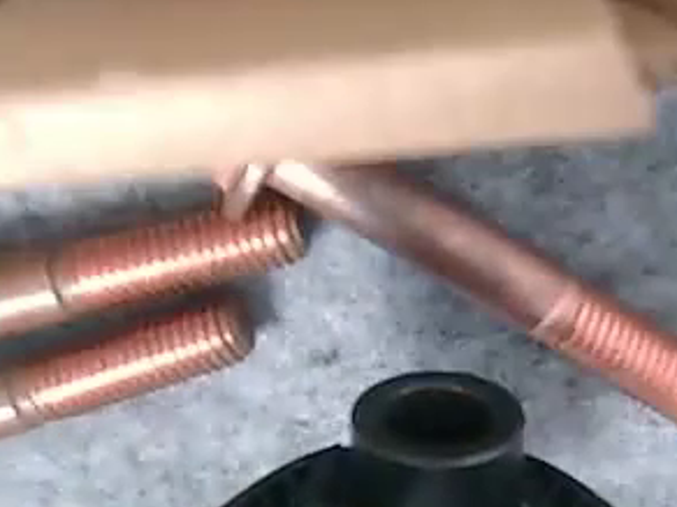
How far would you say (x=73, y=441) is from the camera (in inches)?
5.74

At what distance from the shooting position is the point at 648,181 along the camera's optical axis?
0.121m

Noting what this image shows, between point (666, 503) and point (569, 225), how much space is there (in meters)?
0.043

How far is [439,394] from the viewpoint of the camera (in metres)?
0.120

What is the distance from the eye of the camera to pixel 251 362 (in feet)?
0.451

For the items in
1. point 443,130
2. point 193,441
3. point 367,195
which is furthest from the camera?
point 193,441

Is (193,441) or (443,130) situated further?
(193,441)

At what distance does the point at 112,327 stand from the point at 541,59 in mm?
92

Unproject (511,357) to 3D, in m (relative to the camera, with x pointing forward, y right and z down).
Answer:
(0.132, 0.022, 0.013)

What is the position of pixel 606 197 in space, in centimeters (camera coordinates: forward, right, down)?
(12.3, 3.2, -0.7)

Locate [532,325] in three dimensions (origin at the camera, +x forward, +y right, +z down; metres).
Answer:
(0.121, 0.023, 0.008)

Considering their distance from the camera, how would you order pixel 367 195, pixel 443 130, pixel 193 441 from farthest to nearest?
pixel 193 441
pixel 367 195
pixel 443 130

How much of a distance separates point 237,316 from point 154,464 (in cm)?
2.9

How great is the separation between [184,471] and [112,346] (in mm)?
24

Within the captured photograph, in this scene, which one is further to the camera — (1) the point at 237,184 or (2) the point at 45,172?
(1) the point at 237,184

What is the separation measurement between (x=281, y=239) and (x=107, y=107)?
0.062m

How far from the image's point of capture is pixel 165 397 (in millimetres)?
141

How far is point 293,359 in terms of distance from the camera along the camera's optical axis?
0.448ft

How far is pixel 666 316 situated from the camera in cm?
12.7

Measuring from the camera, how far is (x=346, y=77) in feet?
0.186

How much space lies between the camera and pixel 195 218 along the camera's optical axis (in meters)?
0.125

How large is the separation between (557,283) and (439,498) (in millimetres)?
29
